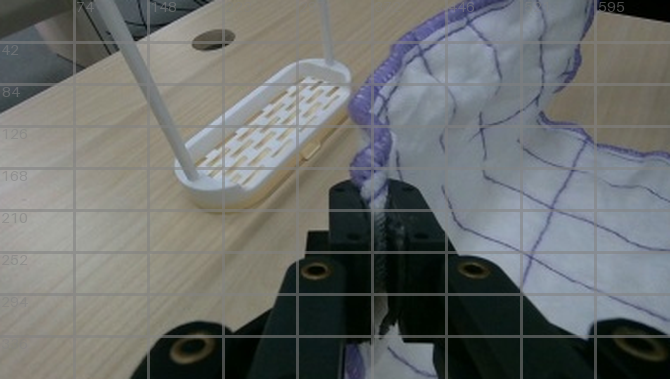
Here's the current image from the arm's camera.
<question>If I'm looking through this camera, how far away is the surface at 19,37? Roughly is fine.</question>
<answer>about 189 centimetres</answer>
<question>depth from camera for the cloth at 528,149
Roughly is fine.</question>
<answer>about 26 centimetres</answer>
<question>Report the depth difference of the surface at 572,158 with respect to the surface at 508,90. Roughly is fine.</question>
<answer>about 5 centimetres</answer>
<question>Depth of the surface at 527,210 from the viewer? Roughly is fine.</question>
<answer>about 24 centimetres</answer>
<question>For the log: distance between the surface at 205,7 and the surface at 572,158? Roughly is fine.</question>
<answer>about 46 centimetres</answer>
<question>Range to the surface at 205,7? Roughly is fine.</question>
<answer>about 49 centimetres</answer>
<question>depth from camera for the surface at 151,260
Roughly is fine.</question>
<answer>about 24 centimetres</answer>
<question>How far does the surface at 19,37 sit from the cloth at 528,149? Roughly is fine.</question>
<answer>about 249 centimetres</answer>
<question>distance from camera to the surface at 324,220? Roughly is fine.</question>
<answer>about 25 centimetres</answer>
